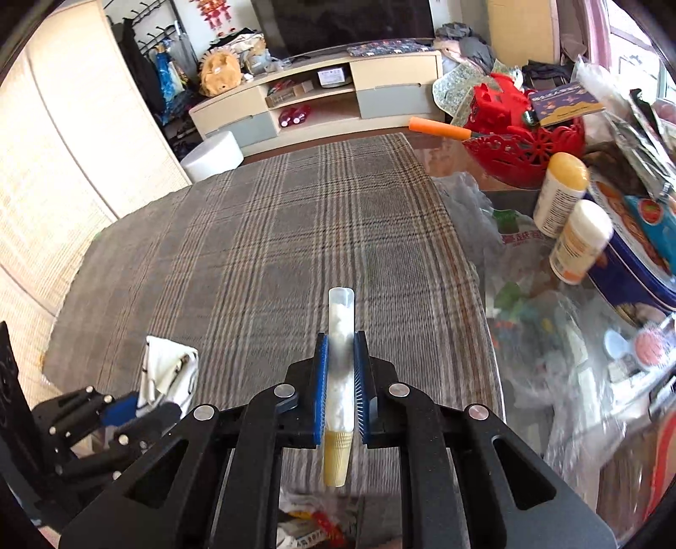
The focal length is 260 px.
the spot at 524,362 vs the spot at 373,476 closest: The spot at 373,476
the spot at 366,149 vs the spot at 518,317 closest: The spot at 518,317
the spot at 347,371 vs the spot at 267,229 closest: The spot at 347,371
